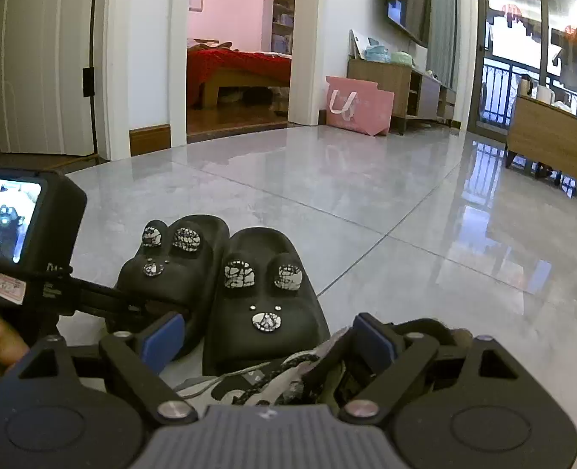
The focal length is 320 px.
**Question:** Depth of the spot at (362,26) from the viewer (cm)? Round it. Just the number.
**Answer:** 174

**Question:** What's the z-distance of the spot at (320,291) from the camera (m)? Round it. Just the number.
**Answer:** 0.39

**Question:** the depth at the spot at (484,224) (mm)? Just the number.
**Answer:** 641

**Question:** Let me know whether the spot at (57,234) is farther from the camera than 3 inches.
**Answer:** Yep.

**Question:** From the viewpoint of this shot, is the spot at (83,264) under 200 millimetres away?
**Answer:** Nope.

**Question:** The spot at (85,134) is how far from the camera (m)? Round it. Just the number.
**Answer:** 0.87

